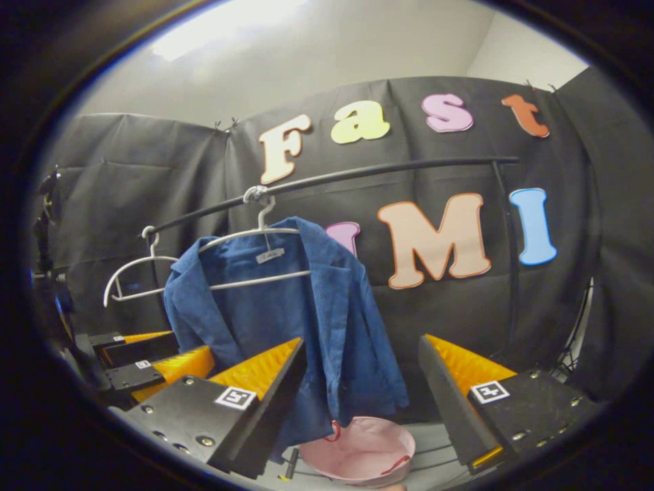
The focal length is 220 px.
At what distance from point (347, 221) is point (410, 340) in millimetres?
534

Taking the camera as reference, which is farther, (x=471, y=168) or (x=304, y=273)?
(x=471, y=168)

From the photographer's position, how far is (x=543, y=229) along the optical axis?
465 mm

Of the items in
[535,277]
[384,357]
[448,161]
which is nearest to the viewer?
[448,161]

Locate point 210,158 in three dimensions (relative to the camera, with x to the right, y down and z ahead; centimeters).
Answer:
(-60.4, -48.9, 90.2)

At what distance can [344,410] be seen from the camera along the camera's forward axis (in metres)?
0.40

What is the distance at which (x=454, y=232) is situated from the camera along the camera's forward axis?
596 mm

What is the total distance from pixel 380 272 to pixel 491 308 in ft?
1.41

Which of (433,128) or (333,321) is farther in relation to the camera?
(433,128)

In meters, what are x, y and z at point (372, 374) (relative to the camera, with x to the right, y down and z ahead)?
(0.095, 0.346, 0.422)

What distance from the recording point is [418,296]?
0.66 m

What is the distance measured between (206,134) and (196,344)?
111.7 cm

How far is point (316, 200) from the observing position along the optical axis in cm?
78.3

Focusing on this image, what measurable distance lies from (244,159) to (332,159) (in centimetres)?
47.2

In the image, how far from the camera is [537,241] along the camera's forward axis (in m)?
0.48

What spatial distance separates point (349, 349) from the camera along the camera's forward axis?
1.360 ft

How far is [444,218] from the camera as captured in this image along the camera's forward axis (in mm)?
607

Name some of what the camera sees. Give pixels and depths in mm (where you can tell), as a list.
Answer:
- empty hanger (133, 276)
- jacket (289, 320): 407 mm
